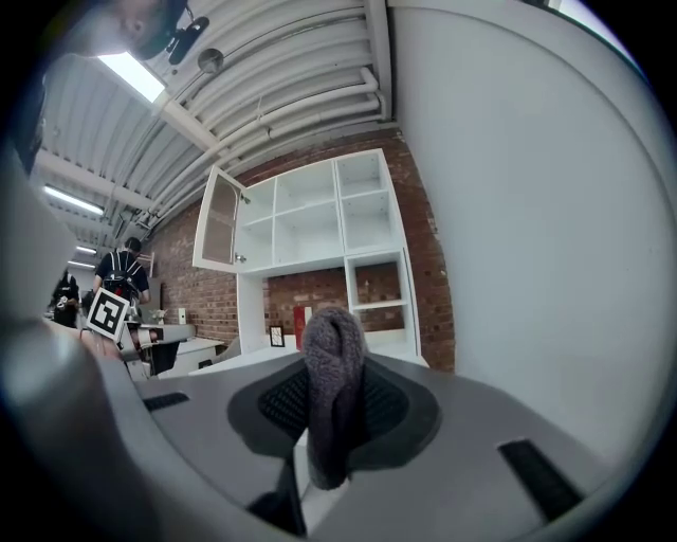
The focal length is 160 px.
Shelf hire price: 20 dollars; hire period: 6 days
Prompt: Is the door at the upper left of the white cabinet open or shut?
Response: Open

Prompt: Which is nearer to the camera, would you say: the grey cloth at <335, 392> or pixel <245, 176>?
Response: The grey cloth at <335, 392>

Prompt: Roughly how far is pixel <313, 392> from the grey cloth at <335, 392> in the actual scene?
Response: ~0.014 m

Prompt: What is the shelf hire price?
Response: The shelf hire price is 20 dollars.

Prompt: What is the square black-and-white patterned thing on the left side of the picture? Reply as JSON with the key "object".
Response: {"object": "fiducial marker"}

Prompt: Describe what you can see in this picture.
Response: A gripper holds a dark grey fabric item in front of a white shelving unit against a brick wall, with people in the background on the left and pipes along the ceiling.

